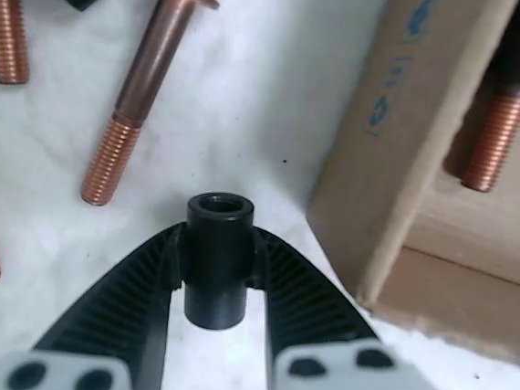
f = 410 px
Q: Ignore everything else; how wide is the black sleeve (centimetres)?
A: 2.7
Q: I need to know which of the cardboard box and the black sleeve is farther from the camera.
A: black sleeve
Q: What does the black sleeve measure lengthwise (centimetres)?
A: 4.1
